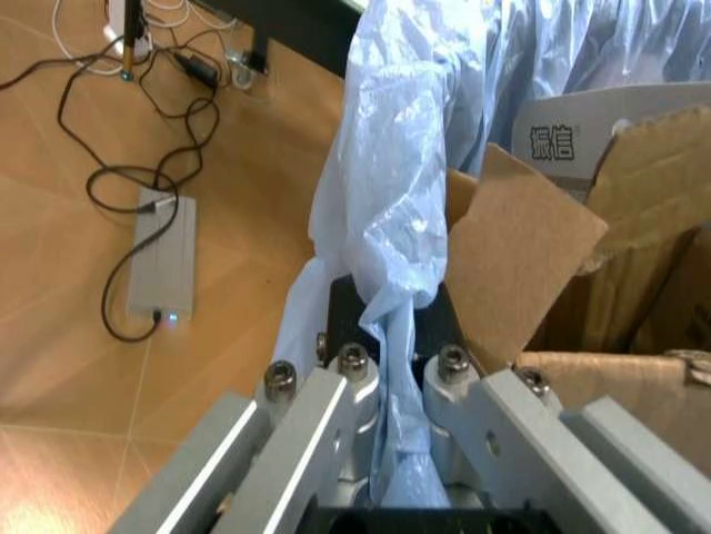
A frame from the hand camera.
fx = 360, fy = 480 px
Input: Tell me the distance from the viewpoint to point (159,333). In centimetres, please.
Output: 84.6 cm
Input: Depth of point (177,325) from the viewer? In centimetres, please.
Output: 87.3 cm
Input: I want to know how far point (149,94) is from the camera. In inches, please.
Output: 44.0 in
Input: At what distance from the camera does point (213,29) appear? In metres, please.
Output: 1.382 m
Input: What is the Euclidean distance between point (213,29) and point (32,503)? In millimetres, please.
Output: 1256 mm
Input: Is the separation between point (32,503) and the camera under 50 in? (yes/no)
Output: yes
